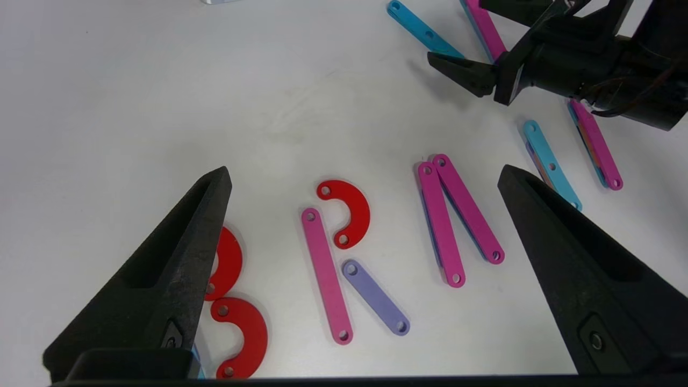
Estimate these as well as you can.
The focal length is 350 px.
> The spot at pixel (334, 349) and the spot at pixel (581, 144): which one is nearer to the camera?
spot at pixel (334, 349)
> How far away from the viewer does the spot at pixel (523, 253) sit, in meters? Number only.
0.377
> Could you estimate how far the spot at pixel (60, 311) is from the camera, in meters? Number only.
0.276
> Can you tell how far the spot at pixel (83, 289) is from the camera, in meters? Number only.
0.283
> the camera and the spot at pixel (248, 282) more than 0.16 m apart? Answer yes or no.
Yes.
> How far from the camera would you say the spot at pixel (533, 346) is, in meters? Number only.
0.357
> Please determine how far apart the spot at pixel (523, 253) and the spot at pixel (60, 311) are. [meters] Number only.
0.438
